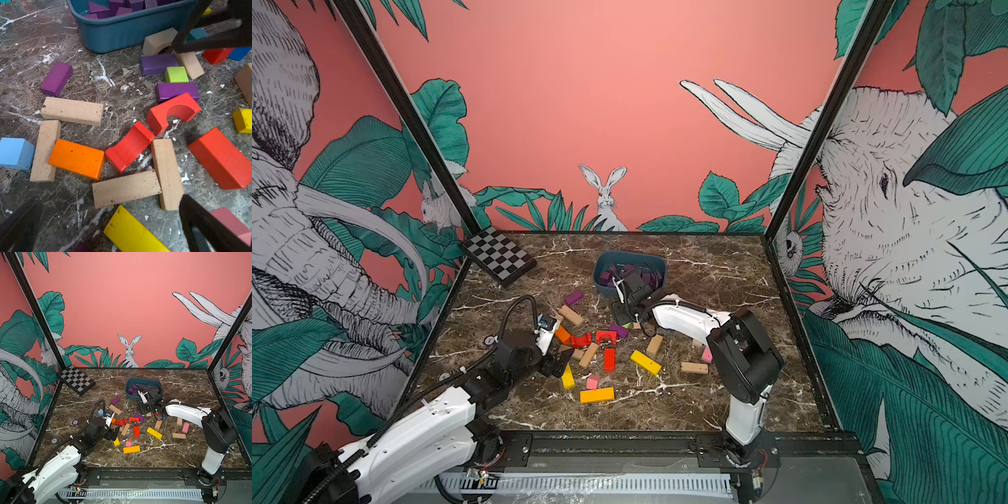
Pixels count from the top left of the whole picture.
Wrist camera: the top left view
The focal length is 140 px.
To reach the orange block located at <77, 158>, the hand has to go left.
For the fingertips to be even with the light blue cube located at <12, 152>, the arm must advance 68 mm.
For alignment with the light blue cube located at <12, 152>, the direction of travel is left.
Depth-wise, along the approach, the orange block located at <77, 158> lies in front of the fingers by 63 mm.
